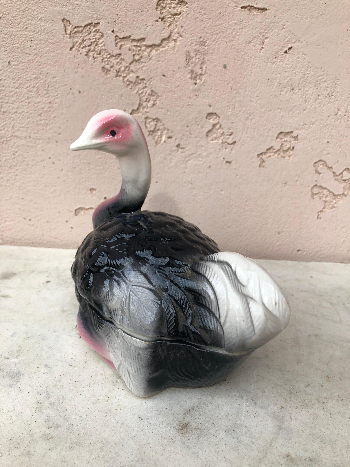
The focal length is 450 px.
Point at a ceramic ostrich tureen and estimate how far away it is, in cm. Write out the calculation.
Pixel: (164, 282)
Opposite edges: (82, 135), (217, 380)
Apparent size = √((217 − 82)² + (380 − 135)²) = 280 px
True size ≈ 22.5 cm
Depth = focal length × true size / apparent size = 450 × 22.5 / 280 = 36.2 cm
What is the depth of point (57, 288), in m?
0.52
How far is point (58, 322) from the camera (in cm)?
46.4
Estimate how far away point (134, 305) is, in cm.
35.0
